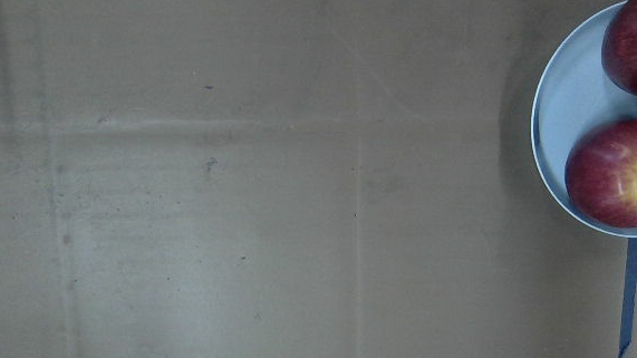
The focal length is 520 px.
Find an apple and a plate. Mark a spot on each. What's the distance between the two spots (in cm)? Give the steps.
Apple: at (623, 167), depth ≈ 35.6 cm
Plate: at (576, 98), depth ≈ 41.0 cm
Gap in the image plane ≈ 6.3 cm
Depth gap = 41.0 − 35.6 = 5.4 cm
Distance = √(gap in the image plane² + depth gap²) = √(6.3² + 5.4²) = 8.3 cm
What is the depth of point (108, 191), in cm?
42.7
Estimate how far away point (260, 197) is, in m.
0.428
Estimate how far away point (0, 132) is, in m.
0.419
